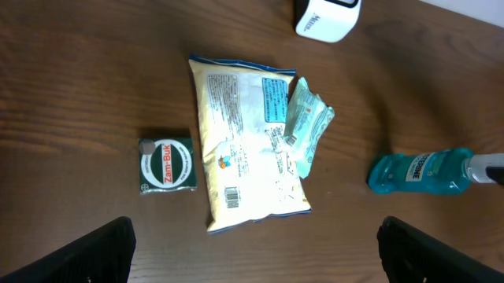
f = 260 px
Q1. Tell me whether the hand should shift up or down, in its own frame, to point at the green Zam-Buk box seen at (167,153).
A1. Down.

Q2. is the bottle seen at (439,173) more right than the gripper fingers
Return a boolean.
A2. True

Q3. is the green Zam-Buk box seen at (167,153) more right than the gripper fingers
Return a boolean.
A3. False

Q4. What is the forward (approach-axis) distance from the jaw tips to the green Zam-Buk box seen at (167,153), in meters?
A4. 0.187 m.

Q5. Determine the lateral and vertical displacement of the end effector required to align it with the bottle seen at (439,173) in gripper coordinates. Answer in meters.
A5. Right: 0.230 m, down: 0.100 m.

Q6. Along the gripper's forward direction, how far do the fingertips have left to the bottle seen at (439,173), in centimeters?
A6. 19.4 cm.

